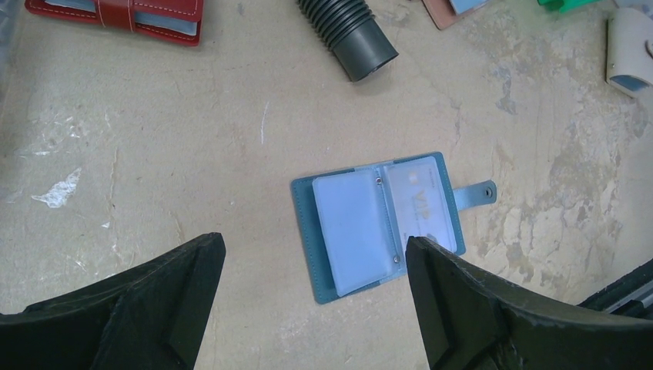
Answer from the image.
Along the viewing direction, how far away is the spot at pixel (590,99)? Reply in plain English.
Maybe 44.2 cm.
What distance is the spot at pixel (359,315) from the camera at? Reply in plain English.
Roughly 28.4 cm from the viewpoint.
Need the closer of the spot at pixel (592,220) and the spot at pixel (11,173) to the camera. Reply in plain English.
The spot at pixel (11,173) is closer.
